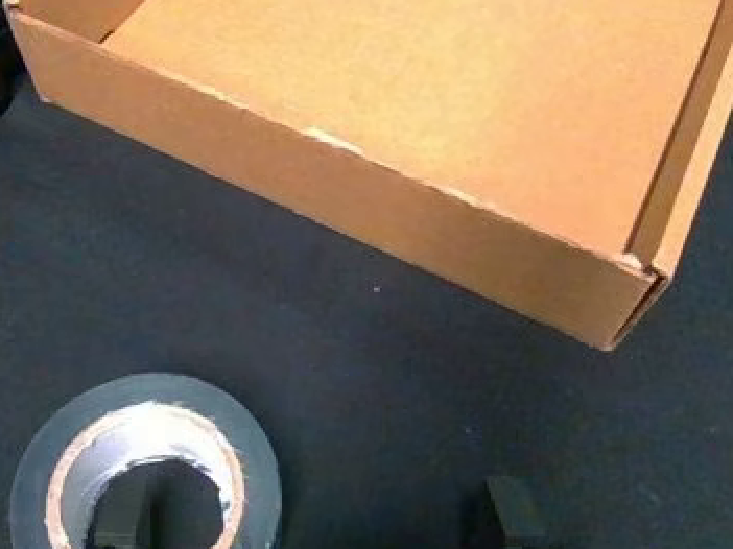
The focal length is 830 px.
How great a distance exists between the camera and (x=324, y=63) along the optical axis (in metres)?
0.285

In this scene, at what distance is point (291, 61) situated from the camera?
11.21 inches

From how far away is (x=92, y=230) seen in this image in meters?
0.242

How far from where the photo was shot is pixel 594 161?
268 millimetres

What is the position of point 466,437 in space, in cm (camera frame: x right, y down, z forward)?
(2.5, 4.2, 21.5)

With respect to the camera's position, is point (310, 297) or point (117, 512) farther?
point (310, 297)

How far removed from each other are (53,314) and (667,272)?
6.34 inches

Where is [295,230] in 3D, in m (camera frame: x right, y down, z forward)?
(-0.022, -0.013, 0.247)

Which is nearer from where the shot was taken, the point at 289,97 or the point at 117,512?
the point at 117,512

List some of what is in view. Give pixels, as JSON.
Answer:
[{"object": "silver tape", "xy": [147, 502]}]

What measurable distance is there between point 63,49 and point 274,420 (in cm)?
12.8

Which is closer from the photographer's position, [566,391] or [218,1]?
[566,391]

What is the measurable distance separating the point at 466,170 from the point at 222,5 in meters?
0.113

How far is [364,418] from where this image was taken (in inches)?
8.50

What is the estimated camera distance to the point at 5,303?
22.6 centimetres

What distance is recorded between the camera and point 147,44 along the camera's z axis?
0.285m

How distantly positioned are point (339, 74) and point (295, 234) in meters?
0.069

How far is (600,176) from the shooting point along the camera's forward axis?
0.870 feet
